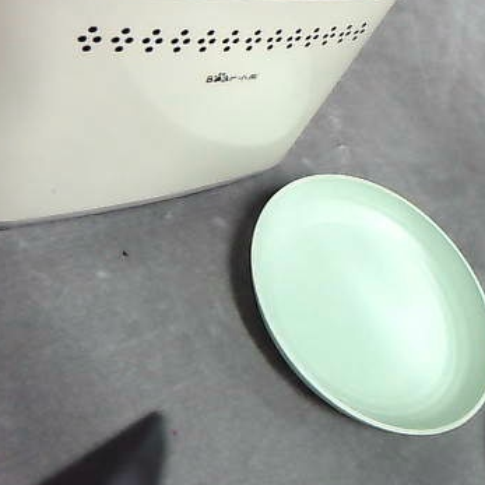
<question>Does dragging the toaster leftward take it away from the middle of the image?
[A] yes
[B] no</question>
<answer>A</answer>
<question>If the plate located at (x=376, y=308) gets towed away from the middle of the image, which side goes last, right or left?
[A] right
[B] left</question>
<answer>B</answer>
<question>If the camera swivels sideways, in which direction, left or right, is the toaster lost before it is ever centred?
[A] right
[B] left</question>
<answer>A</answer>
